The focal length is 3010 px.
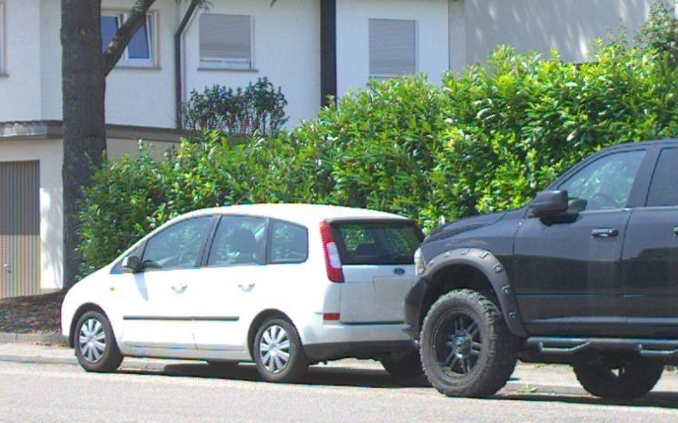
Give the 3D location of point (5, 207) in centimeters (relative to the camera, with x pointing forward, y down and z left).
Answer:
(4442, -7, 493)

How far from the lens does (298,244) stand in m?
26.9

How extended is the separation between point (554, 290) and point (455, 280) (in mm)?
1085

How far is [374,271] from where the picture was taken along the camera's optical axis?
26337 mm

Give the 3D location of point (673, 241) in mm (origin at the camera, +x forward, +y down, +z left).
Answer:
(22495, 222, -2496)

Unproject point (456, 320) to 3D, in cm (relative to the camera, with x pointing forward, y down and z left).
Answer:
(2392, 86, -93)

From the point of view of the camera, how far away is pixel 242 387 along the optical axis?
961 inches

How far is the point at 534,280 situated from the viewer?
23.4 meters

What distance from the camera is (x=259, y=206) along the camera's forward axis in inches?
1078

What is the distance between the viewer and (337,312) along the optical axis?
86.4 ft

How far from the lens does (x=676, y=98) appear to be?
27663 millimetres

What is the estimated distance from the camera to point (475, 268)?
2402cm

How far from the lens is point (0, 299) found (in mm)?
38326

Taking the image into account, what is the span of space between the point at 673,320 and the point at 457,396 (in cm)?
200
